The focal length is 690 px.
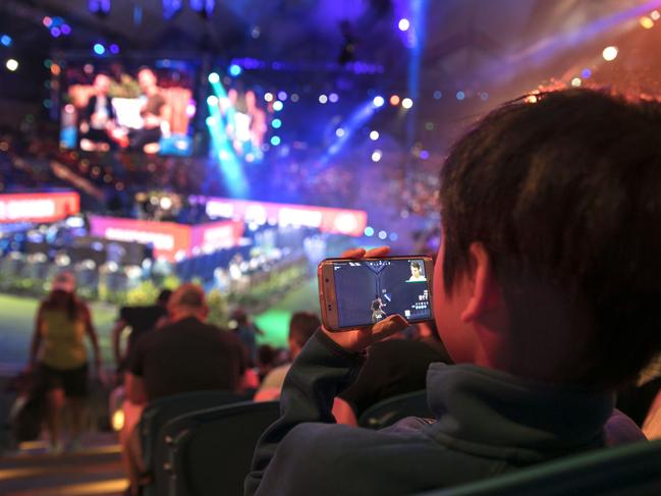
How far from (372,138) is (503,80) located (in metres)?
4.56

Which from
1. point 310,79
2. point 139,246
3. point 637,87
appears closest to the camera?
point 637,87

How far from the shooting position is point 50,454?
4.48m

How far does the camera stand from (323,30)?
16078 millimetres

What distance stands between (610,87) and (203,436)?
61.3 inches

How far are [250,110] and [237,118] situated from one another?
0.39 metres

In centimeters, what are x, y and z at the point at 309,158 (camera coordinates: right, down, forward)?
(-62, -259, 1981)

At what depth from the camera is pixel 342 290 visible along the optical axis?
0.96m

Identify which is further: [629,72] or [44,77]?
[44,77]

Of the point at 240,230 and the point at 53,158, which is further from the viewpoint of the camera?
the point at 53,158

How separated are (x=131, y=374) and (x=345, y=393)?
5.32 ft

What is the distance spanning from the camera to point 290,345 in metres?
3.38

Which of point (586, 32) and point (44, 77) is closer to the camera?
point (586, 32)

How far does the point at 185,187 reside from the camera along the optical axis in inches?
757

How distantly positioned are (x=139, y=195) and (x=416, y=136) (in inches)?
342

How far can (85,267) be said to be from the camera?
440 inches

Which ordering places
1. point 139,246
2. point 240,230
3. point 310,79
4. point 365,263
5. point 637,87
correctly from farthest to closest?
point 310,79 → point 240,230 → point 139,246 → point 365,263 → point 637,87

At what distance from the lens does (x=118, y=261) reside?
11250mm

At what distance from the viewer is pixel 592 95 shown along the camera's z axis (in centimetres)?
74

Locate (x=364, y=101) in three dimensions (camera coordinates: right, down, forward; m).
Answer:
(0.94, -4.11, 19.23)

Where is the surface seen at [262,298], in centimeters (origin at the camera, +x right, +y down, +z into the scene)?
(-117, 87, 1177)

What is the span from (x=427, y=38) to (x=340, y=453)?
1644cm

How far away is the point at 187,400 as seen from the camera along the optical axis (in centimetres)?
264
